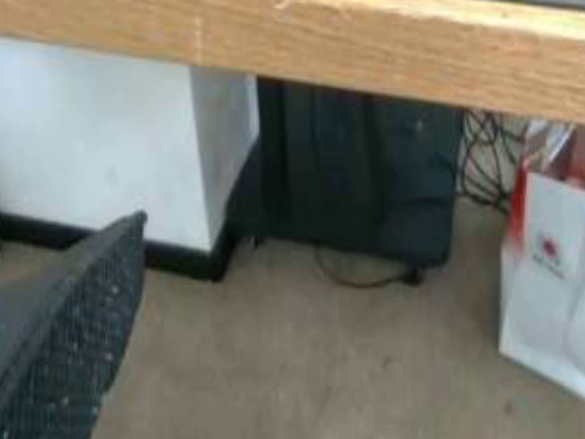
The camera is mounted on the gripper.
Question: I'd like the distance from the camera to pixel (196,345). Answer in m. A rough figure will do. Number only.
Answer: 1.2

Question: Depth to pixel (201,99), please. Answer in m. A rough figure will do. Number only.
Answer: 1.2

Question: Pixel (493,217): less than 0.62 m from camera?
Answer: no

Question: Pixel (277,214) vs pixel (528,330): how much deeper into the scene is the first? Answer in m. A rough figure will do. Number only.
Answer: 0.2

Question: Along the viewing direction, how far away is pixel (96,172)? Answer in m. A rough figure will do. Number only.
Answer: 1.3

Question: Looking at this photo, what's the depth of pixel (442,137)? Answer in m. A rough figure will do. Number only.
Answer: 1.4

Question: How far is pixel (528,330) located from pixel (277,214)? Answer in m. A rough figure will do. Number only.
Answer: 0.5

